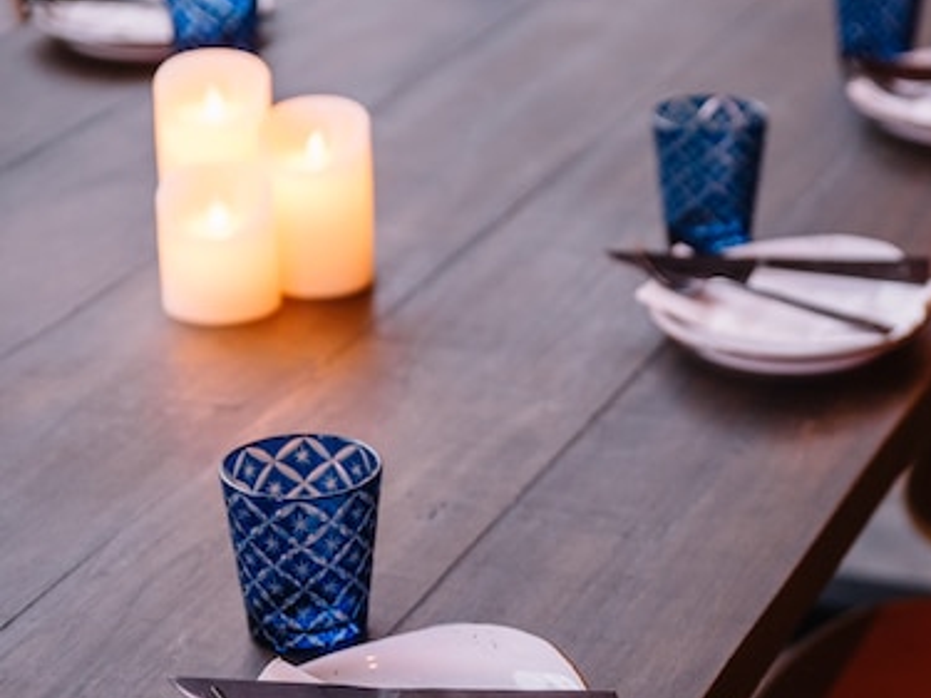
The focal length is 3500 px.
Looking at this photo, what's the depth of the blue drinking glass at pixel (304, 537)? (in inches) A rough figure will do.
Roughly 69in from the viewpoint.
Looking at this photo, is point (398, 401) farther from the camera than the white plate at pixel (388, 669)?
yes
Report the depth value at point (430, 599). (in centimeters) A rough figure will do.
Approximately 186cm.
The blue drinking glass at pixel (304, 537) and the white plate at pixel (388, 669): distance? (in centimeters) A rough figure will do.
The distance is about 8cm.
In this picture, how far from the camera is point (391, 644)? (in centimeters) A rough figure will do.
Estimated at 178cm.
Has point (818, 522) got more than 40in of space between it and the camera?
yes
